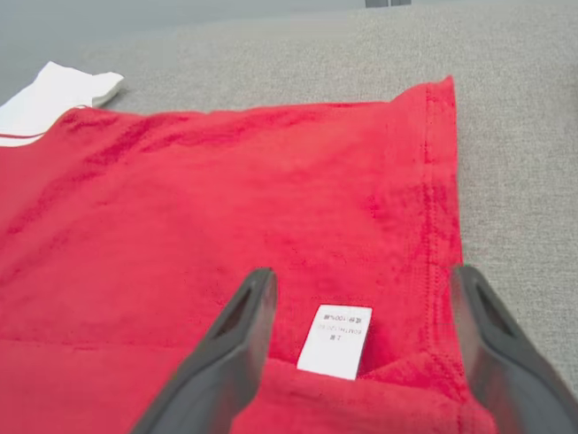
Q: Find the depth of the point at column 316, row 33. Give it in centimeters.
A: 41.4 centimeters
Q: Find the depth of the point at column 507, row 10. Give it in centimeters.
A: 37.9 centimeters
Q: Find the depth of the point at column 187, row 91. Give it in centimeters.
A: 38.0 centimeters
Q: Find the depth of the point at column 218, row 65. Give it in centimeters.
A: 40.2 centimeters
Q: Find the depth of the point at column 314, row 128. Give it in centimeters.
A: 29.8 centimeters
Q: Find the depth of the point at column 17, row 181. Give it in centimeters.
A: 33.3 centimeters
